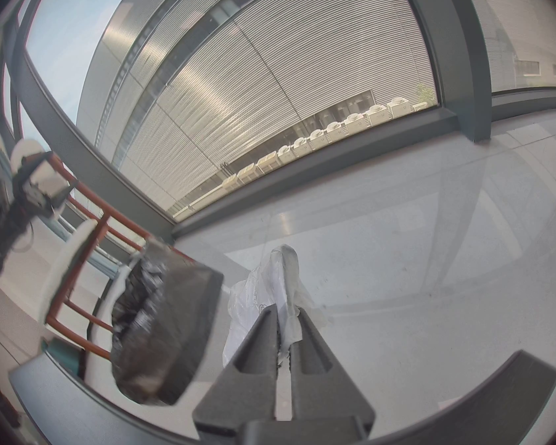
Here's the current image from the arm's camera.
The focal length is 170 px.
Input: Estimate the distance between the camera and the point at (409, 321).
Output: 198 millimeters
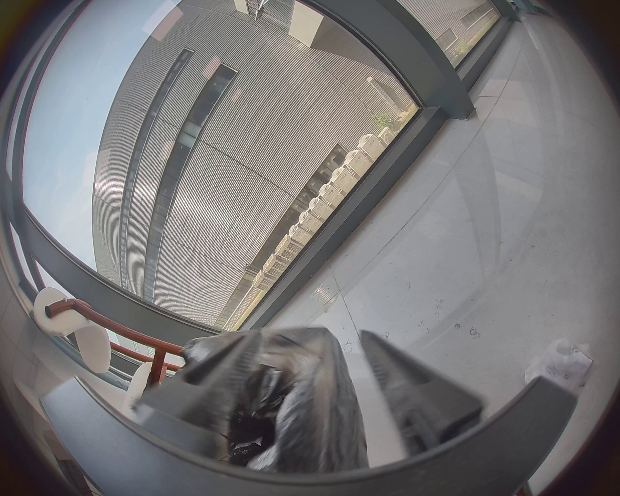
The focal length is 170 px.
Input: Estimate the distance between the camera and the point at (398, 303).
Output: 321 millimeters
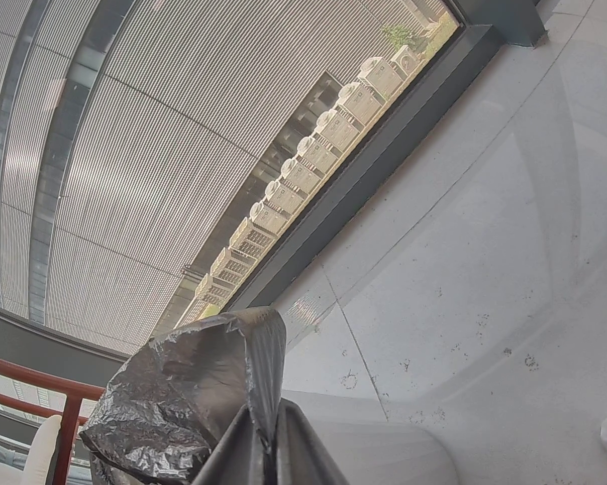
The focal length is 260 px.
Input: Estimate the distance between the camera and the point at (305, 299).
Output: 587 millimeters
